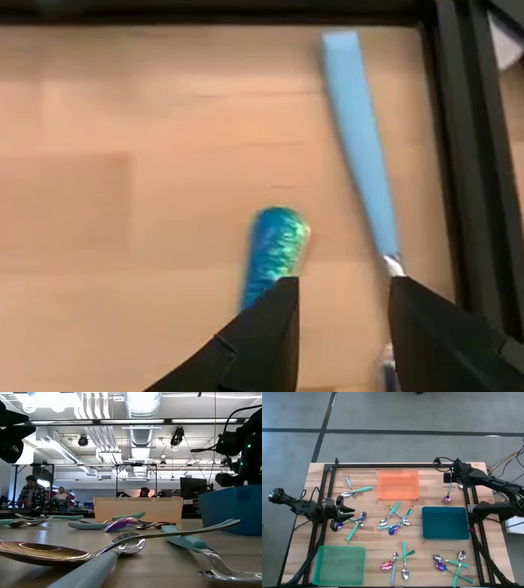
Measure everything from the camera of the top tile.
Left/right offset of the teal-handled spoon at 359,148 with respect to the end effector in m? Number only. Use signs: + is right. 0.008
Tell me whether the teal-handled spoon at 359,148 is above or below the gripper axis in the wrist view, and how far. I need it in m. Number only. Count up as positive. 0.016
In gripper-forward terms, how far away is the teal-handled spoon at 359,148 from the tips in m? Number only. 0.092
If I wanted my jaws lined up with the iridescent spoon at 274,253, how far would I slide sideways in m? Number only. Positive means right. -0.024
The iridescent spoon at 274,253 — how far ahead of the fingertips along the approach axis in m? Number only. 0.068
